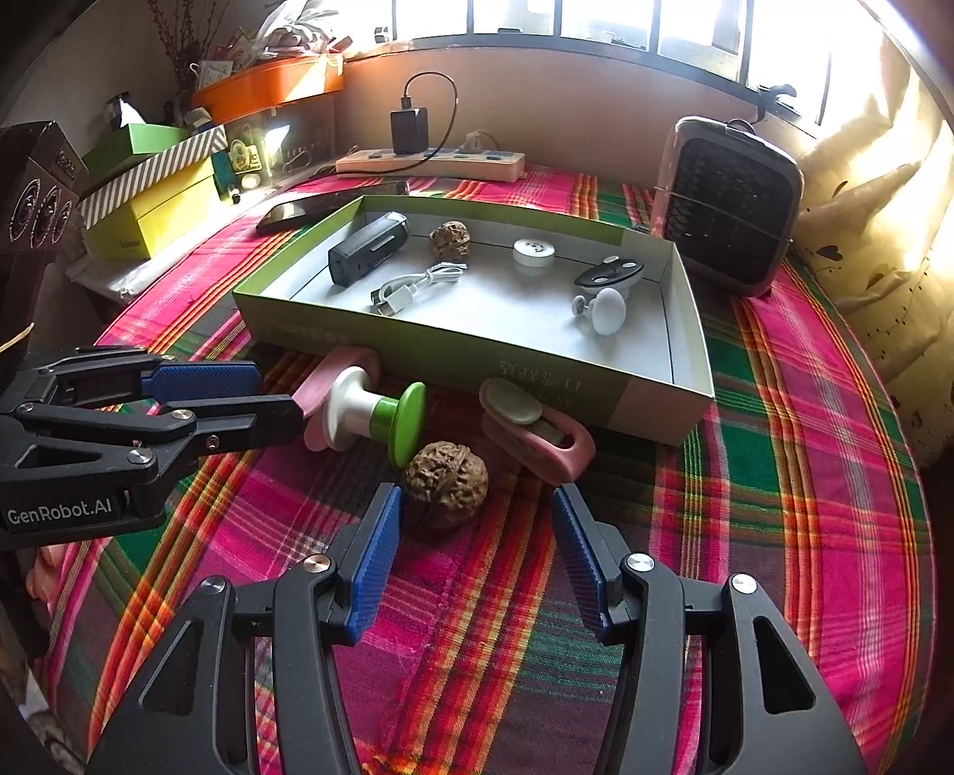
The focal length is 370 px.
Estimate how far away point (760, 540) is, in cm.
11.5
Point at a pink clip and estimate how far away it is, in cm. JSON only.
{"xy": [309, 396], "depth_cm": 13.5}
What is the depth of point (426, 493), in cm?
11.7
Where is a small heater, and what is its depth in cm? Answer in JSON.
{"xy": [727, 192], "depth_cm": 18.6}
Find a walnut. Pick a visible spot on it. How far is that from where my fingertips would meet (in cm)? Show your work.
Where the fingertips would meet: pixel (477, 501), depth ≈ 12.9 cm
Walnut: pixel (445, 477), depth ≈ 11.8 cm
Forward = object depth - fingertip depth = 11.8 - 12.9 = -1.1 cm
Right of the fingertips ≈ -1.0 cm
Down from the fingertips ≈ -1.1 cm
Straight-line distance = √(forward² + right² + down²) = √((-1.1)² + (-1.0)² + (-1.1)²) = 1.8 cm
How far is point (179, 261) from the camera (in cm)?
29.4
